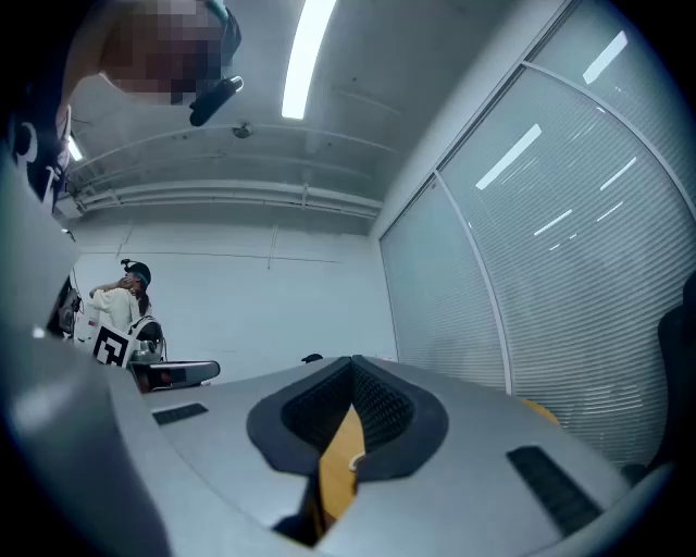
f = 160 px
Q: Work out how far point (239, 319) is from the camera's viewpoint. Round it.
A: 156 centimetres
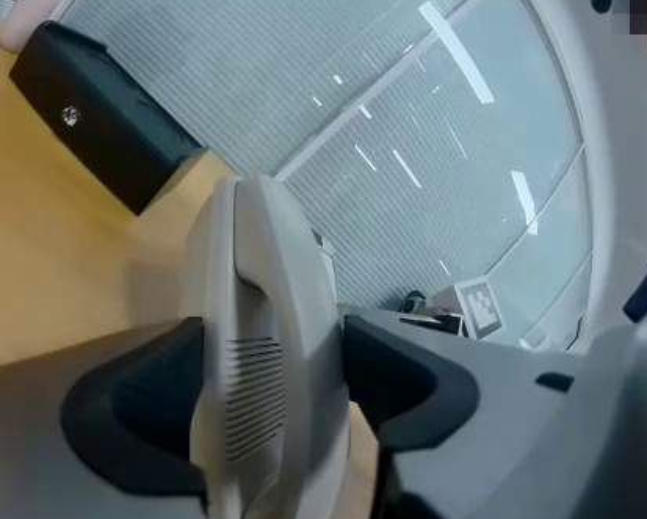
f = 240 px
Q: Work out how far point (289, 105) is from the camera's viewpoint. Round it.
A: 67 centimetres
